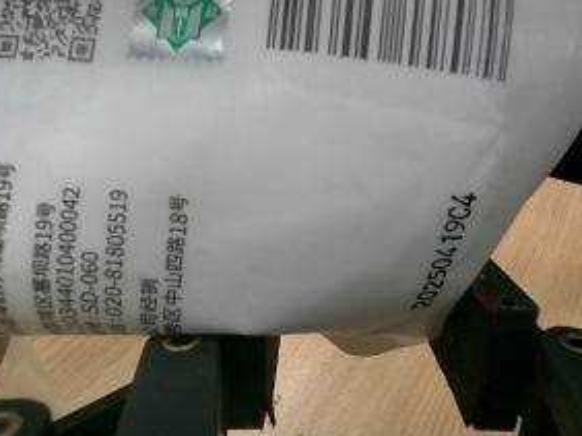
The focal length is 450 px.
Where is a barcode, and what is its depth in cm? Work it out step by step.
Location: (432, 32)
Edge pixels: (267, 38), (510, 38)
Apparent size = 510 - 267 = 243 px
True size: about 3.2 cm
Distance = focal length * true size / apparent size = 450 * 3.2 / 243 = 5.9 cm
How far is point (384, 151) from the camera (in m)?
0.06
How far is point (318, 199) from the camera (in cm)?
6.1
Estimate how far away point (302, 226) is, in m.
0.06
